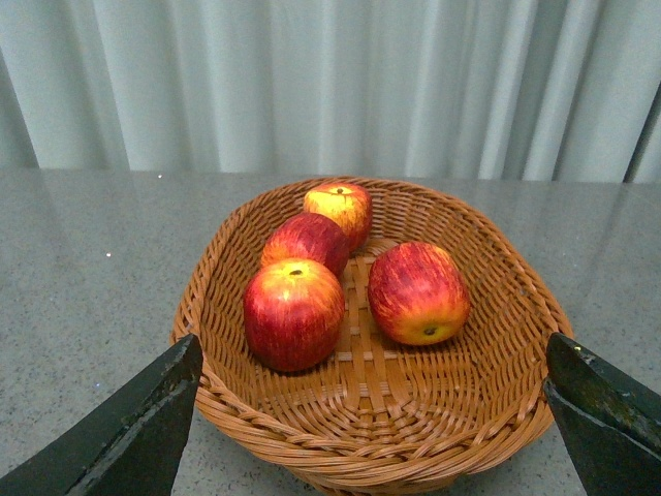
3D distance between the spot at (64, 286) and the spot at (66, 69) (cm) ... 42.1
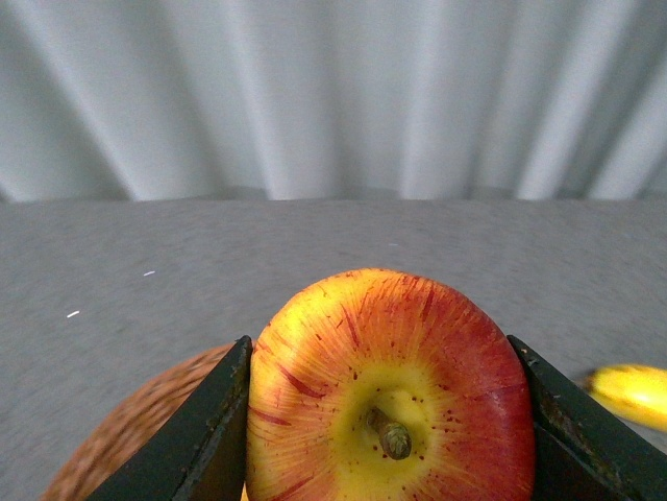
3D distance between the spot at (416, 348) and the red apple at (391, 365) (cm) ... 0.6
